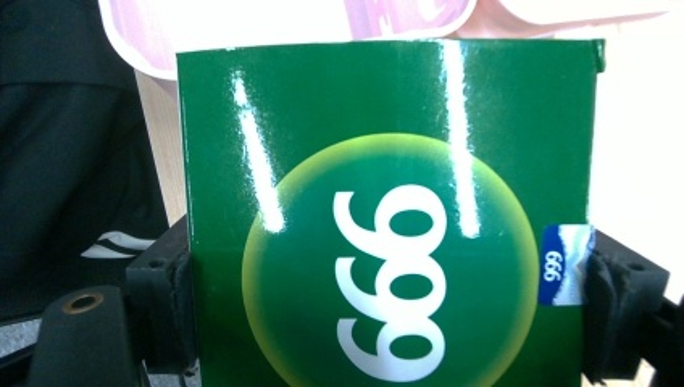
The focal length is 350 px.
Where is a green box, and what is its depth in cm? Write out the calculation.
Pixel: (387, 157)
Endpoints: (189, 212), (586, 212)
Size in pixels = 586 − 189 = 397 px
Real size ≈ 7.6 cm
Distance from the camera = focal length × real size ÷ size in pixels = 350 × 7.6 ÷ 397 = 6.7 cm
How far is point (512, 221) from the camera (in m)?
0.066
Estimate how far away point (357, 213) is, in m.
0.066
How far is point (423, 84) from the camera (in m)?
0.063
